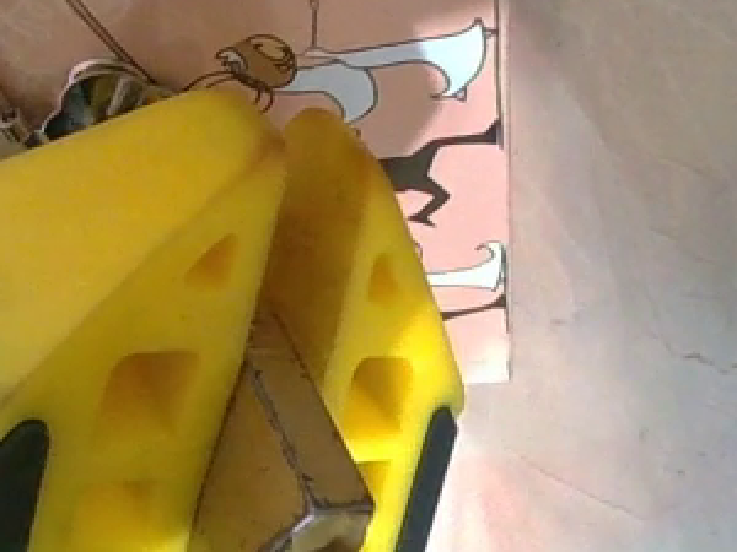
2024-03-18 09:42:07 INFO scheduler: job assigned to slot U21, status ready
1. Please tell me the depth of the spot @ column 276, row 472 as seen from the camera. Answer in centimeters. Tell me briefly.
9.1 cm from the camera.
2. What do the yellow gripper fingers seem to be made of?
They seem to be made of plastic.
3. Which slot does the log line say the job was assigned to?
The job was assigned to slot U21.
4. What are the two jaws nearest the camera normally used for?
Gripping and picking things up
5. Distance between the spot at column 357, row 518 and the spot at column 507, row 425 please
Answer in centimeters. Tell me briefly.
roughly 25.2 cm
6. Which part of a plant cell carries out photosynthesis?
Photosynthesis takes place in the chloroplasts.
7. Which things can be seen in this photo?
Gripper fingers, a brownish block-like object, an illustrated card, a shiny metallic item
